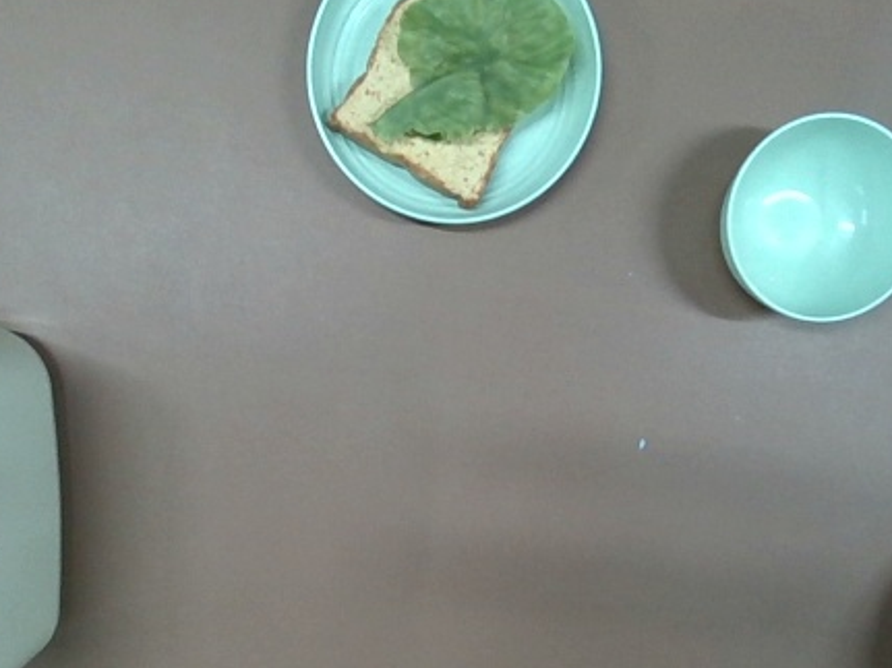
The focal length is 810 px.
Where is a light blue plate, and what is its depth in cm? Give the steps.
Location: (545, 145)
Edge pixels: (307, 81), (601, 81)
Apparent size = 601 - 307 = 294 px
Real size ≈ 20.2 cm
Depth = focal length × real size / apparent size = 810 × 20.2 / 294 = 55.7 cm
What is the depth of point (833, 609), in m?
0.619
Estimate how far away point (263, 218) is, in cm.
57.3
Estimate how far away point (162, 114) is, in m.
0.562
